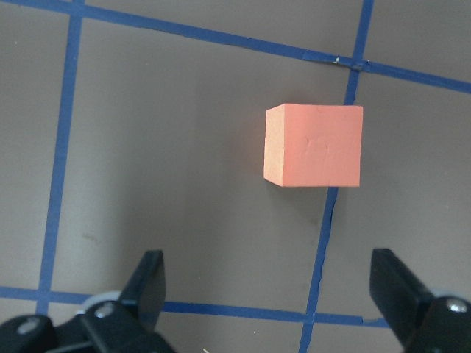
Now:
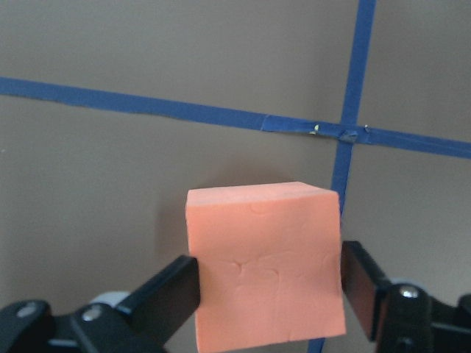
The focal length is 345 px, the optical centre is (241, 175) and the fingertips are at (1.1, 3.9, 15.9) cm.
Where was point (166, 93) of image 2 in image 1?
[245, 33]
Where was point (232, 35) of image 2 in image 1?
out of view
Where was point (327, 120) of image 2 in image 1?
[344, 55]
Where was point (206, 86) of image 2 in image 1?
[270, 29]
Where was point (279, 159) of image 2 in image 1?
[313, 78]
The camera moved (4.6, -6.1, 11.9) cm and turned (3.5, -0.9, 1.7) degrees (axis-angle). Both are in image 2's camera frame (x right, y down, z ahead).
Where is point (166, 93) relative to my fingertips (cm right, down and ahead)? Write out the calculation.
In image 1: (245, 33)
Lens distortion: small
Corrected for the turn = (245, 33) rotated by (-3.5, 0.9, -1.7) degrees = (246, 57)
Parallax in x = 246 - 166 = 80 px
Pixels from centre = 246 - 241 = 5 px
Depth = (focal length * move right - pixels from centre * move ahead) / parallax = (345 * 4.6 - 5 * 11.9) / 80 = (1587 - 59.5) / 80 = 1527.5 / 80 = 19.1 cm
Right of the camera = (x - centre x) * depth / focal length = (166 - 241) * 19.1 / 345 = -4.2 cm
Down from the camera = (y - centre y) * depth / focal length = (93 - 175) * 19.1 / 345 = -4.5 cm
Offset = (right, down, depth) - fingertips = (-4.2, -4.5, 19.1) - (1.1, 3.9, 15.9) = (-5.3, -8.4, 3.2) cm
Between the fingers? no
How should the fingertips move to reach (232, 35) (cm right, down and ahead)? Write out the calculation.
In image 1: out of view, so can't triangulate
Depth: about 18.9 cm
Right of the camera = (x - centre x) * depth / focal length = (232 - 241) * 18.9 / 345 = -0.5 cm
Down from the camera = (y - centre y) * depth / focal length = (35 - 175) * 18.9 / 345 = -7.7 cm
Offset = (right, down, depth) - fingertips = (-0.5, -7.7, 18.9) - (1.1, 3.9, 15.9) = (-1.6, -11.6, 3.0) cm
Between the fingers? no
